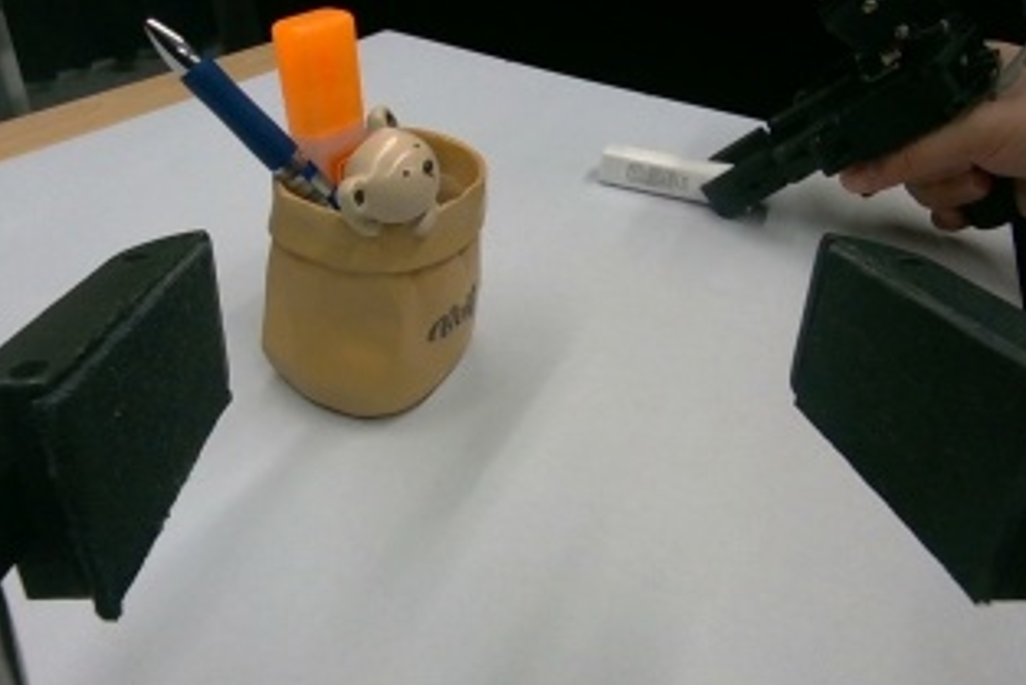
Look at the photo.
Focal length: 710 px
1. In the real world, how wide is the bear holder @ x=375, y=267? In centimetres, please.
Approximately 7.0 centimetres.
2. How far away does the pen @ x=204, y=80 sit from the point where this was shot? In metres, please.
Approximately 0.204 metres.
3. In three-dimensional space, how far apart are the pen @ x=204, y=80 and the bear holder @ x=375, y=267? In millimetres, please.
Approximately 73 millimetres.
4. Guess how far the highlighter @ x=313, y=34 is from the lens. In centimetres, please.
Approximately 21.7 centimetres.
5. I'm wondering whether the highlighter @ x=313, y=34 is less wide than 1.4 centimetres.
No.
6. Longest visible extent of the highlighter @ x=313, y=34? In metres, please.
Approximately 0.051 metres.
